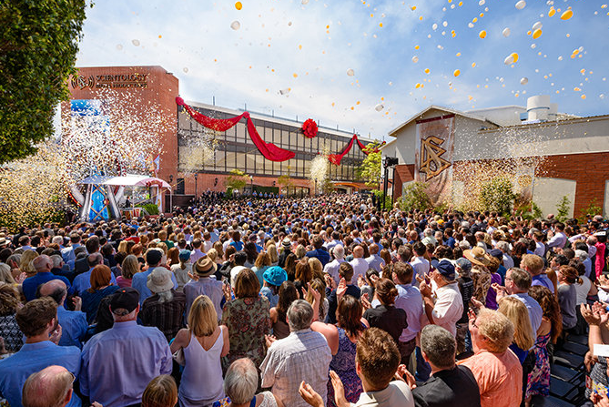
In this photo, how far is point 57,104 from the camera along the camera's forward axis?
8.69 metres

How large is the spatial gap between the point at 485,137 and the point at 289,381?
2091cm

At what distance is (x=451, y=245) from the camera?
6984 mm

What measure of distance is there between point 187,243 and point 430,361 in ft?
20.0

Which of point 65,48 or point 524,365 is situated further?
point 65,48

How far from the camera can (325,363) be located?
2480 millimetres

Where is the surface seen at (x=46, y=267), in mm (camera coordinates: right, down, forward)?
(-3284, 824, 4124)

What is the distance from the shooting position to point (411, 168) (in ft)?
77.4

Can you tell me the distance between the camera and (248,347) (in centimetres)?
322

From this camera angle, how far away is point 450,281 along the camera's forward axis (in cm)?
370

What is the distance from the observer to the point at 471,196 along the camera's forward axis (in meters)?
19.3

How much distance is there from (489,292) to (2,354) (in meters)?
5.36

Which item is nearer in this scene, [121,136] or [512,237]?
[512,237]

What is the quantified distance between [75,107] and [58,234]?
22.3 meters

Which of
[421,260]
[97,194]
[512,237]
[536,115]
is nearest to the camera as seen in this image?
[421,260]

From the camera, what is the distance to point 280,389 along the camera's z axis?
239 cm

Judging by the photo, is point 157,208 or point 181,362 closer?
point 181,362

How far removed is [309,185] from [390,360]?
49414 millimetres

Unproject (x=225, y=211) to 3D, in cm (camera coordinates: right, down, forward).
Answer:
(-459, 53, 1885)

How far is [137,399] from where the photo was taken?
7.84ft

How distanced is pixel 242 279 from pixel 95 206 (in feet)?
60.7

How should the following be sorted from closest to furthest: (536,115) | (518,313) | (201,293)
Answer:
(518,313), (201,293), (536,115)

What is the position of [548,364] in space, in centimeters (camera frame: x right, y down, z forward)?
(268, 177, 343)
